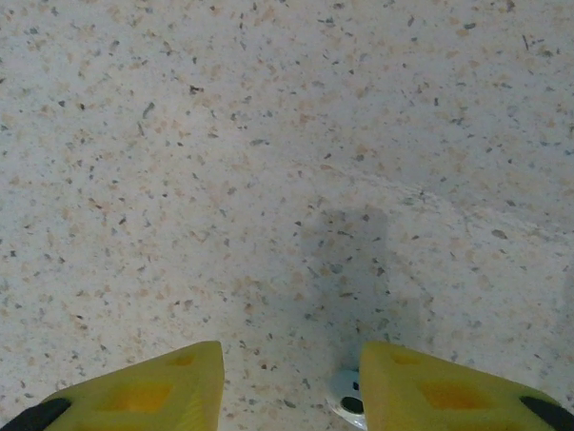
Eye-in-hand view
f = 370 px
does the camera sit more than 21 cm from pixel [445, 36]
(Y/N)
N
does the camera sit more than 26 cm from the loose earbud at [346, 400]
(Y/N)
N
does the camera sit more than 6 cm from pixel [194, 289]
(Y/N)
Y
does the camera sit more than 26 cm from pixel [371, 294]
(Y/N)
N
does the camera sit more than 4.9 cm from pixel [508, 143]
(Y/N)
Y
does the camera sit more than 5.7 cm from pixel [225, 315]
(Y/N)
Y
